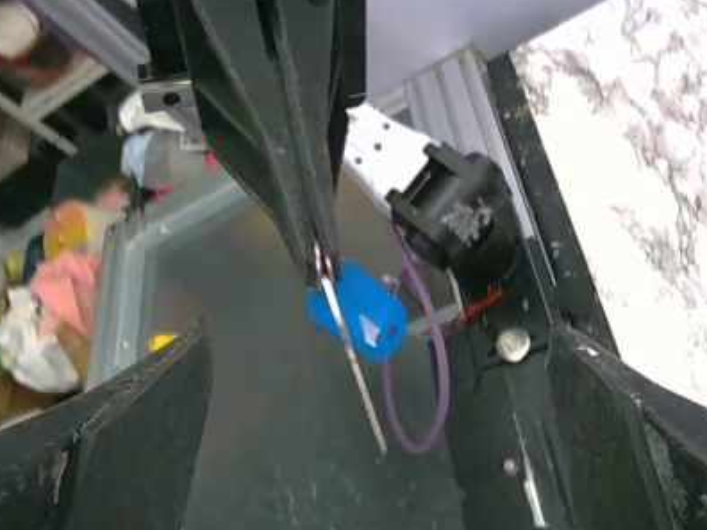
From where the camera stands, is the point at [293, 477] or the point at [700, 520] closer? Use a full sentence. Looking at the point at [293, 477] and the point at [700, 520], the camera sits closer to the point at [700, 520].
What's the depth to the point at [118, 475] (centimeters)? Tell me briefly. The depth of the point at [118, 475] is 10.4 centimetres.
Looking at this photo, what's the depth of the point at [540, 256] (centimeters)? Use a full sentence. From the lens, the point at [540, 256] is about 61.7 centimetres away.
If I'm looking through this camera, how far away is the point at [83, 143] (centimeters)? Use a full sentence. From the viewpoint of this photo, the point at [83, 143] is 268.1 centimetres away.
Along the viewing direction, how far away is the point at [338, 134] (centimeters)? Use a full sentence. The point at [338, 134] has a depth from the camera of 24.2 centimetres.
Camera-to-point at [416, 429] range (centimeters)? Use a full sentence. From the viewpoint of this photo, the point at [416, 429] is 60.2 centimetres away.
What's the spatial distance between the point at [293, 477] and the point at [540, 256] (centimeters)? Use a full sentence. The real-world distance between the point at [293, 477] and the point at [540, 256] is approximately 30.3 centimetres.
